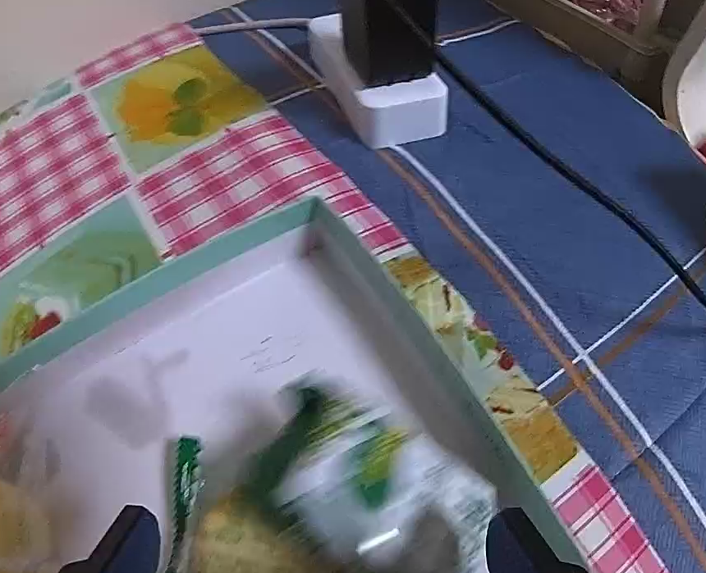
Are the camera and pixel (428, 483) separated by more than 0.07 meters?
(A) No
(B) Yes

B

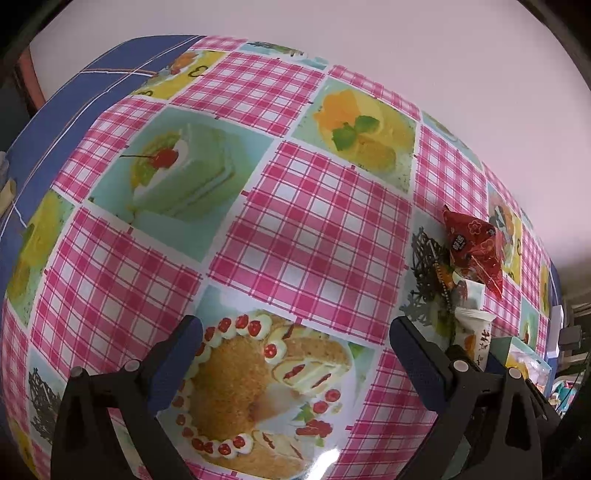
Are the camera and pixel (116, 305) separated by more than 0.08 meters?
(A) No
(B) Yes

B

